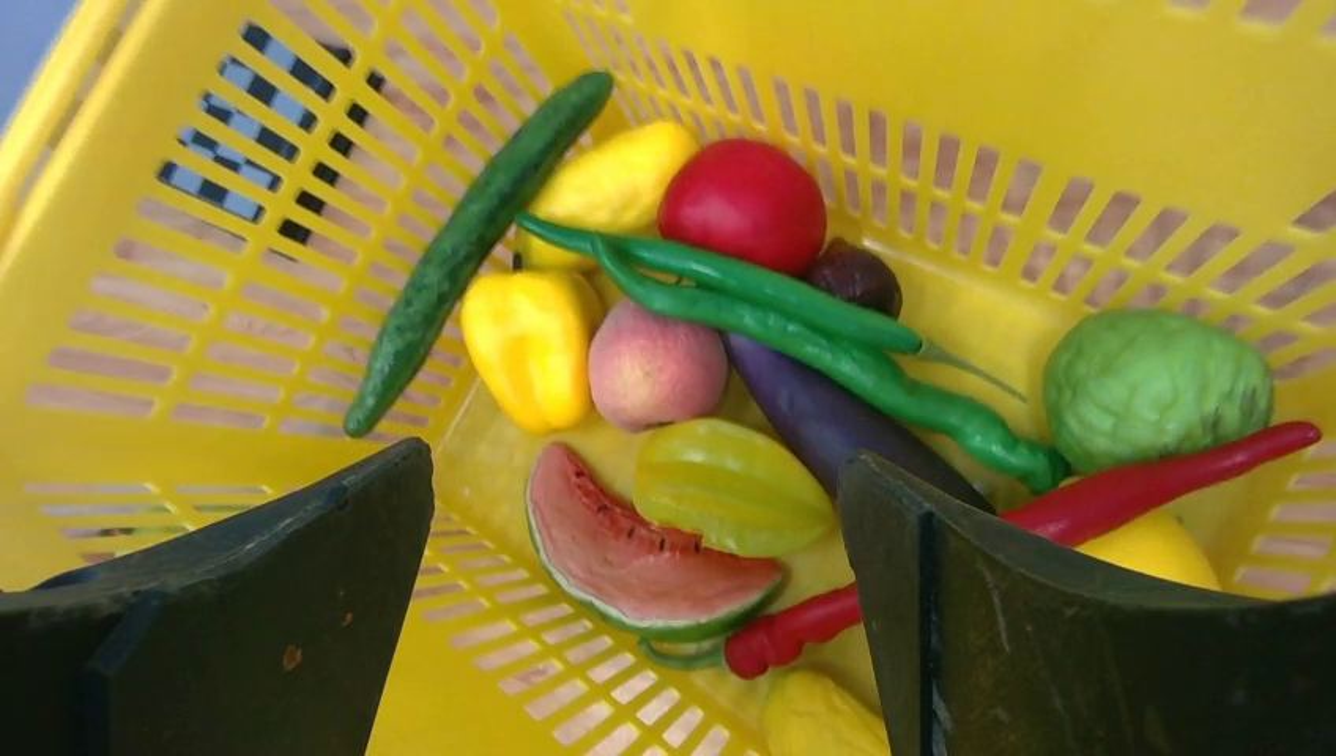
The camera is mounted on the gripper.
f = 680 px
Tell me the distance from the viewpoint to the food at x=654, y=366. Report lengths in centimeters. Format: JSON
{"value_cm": 31.5}
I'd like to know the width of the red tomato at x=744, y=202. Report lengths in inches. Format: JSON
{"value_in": 3.0}
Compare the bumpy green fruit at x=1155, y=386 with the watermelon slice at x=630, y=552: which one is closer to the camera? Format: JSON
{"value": "bumpy green fruit"}
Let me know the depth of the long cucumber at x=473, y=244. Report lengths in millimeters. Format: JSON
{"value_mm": 348}
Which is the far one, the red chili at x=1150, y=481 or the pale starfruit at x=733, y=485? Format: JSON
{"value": "pale starfruit"}
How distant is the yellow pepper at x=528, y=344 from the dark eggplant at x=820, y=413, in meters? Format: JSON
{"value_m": 0.150}
